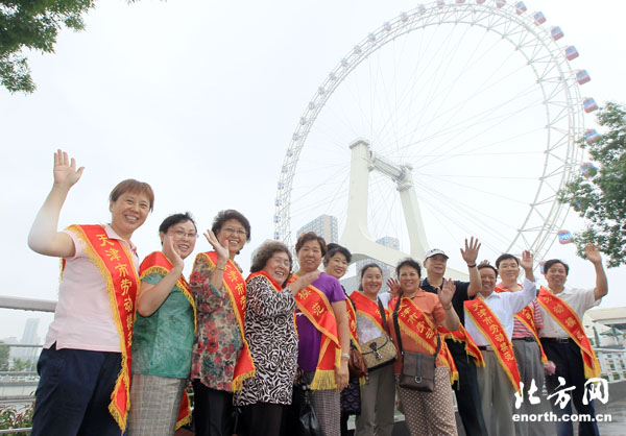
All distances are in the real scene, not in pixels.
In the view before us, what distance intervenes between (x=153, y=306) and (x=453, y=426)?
6.42 ft

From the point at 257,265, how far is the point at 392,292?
3.94ft

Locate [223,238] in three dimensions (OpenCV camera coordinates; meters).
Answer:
(-0.51, 0.12, 2.23)

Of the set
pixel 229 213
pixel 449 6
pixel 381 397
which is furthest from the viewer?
pixel 449 6

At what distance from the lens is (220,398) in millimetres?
1803

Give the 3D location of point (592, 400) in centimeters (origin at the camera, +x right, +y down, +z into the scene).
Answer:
(226, 148, 318)

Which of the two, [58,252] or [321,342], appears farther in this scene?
[321,342]

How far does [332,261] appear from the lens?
286 centimetres

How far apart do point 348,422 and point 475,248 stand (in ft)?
5.64

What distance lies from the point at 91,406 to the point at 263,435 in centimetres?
76

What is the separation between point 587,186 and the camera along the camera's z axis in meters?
9.10

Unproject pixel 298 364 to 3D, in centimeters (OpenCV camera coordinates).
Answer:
(-8, 85, 227)

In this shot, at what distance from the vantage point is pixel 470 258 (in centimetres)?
282

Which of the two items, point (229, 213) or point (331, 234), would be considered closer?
point (229, 213)

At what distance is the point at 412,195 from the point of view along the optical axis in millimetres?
18703

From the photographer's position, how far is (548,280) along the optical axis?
3586mm

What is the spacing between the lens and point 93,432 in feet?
5.09

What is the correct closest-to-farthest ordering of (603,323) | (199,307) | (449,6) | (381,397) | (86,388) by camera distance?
1. (86,388)
2. (199,307)
3. (381,397)
4. (449,6)
5. (603,323)

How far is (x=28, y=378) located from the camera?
85.5 inches

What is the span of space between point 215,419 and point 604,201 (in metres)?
9.88

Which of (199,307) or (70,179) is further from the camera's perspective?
(199,307)

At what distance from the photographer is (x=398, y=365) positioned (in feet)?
9.04

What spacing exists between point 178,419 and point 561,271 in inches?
131
